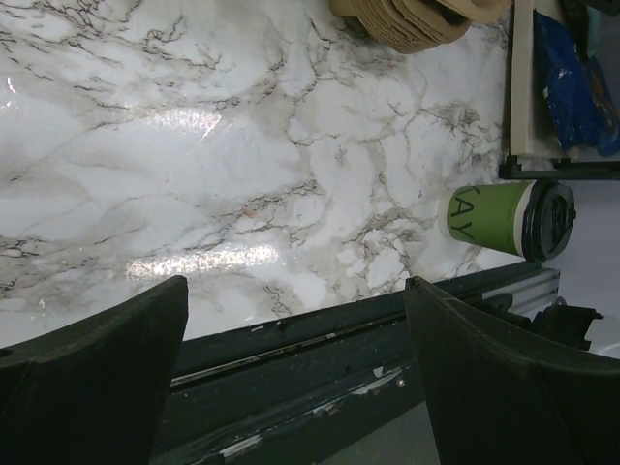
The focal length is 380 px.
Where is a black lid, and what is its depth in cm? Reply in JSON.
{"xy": [549, 213], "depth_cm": 37.8}
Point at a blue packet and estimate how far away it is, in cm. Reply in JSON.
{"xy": [584, 115], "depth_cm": 47.8}
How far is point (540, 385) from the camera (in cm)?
6.1
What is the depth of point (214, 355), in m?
0.294
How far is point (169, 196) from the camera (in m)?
0.251
